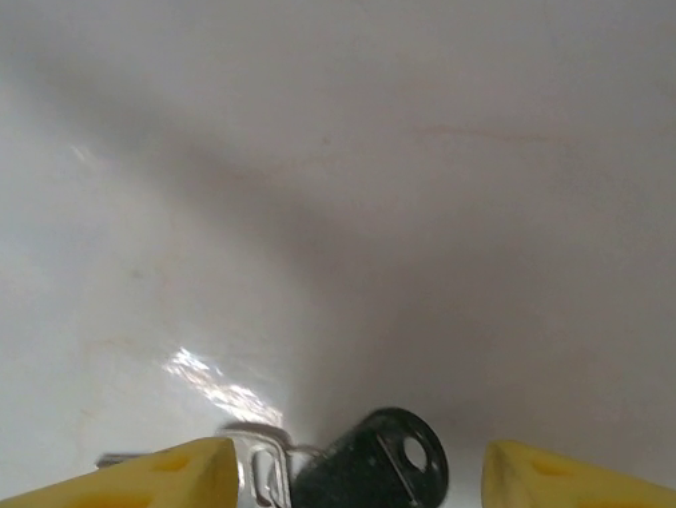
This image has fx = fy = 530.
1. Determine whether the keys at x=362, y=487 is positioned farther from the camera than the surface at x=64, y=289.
No.
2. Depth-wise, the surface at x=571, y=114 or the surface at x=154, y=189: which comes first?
The surface at x=571, y=114.
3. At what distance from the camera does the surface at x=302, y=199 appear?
~120 mm.
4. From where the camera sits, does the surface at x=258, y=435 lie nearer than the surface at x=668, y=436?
No.
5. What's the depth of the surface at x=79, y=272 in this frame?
~135 mm.
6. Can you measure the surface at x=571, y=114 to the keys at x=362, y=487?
~89 mm.
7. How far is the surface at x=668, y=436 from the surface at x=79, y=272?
~141 mm.
